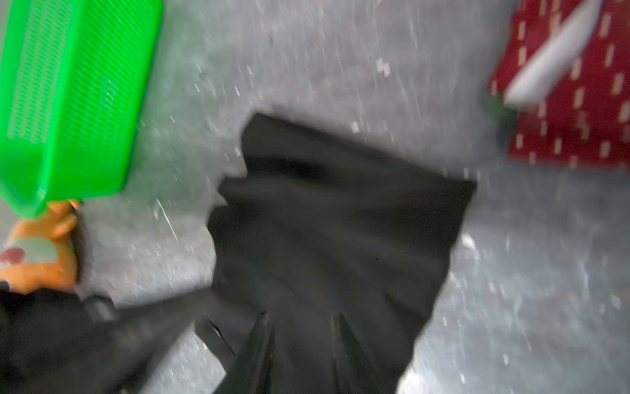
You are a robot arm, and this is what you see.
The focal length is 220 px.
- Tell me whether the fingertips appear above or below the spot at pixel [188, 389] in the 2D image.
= above
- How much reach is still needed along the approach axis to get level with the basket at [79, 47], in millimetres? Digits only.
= 229
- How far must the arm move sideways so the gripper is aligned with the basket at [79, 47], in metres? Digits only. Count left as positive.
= 0.256
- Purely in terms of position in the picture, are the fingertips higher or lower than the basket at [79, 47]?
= lower
